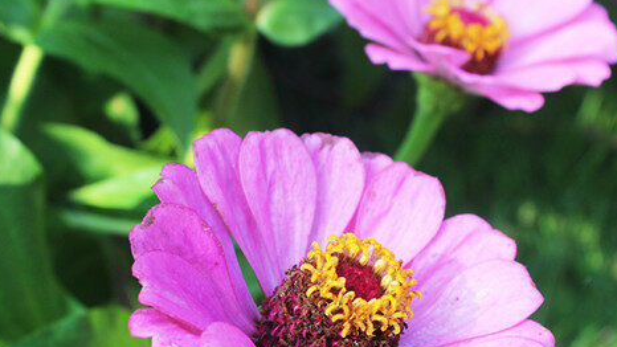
Lengthwise, the pink petal seen at x=232, y=199 comes in at around 1.2 in.
The width of the yellow stamen ring seen at x=347, y=298 is 0.8 in.
Relative to the camera, the pink petal seen at x=232, y=199 sits at a depth of 9.6 in.
